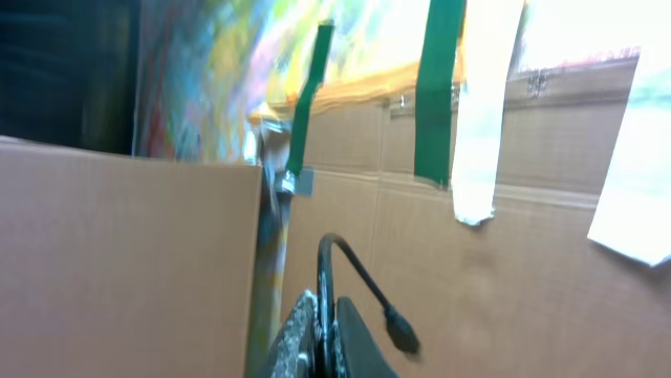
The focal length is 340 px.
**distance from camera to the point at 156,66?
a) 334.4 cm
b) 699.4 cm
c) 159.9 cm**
c

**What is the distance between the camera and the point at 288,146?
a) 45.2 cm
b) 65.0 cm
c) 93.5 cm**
b

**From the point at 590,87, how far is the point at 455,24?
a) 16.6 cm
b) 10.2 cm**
a

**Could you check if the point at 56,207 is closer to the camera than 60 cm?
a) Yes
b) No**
a

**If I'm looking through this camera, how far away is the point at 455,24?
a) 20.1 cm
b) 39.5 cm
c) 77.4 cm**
b

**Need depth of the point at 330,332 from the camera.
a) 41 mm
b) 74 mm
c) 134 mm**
b

